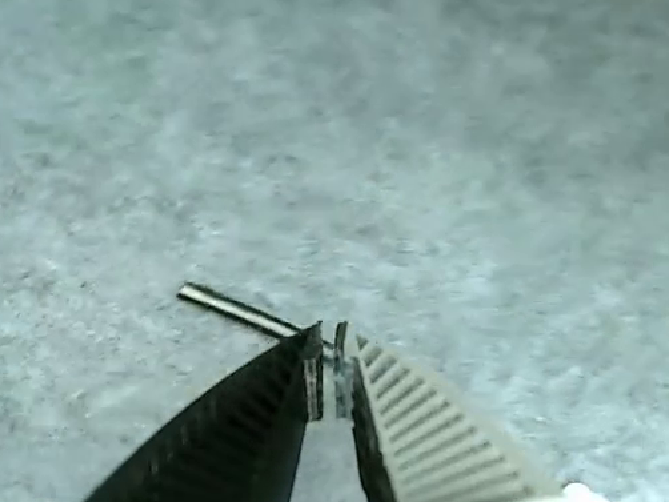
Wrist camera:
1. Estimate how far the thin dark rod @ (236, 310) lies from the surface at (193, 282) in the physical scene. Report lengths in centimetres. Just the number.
1.4
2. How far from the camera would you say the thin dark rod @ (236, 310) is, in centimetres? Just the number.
16.8
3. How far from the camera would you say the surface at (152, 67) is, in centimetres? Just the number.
14.4
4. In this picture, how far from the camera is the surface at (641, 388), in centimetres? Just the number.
17.7
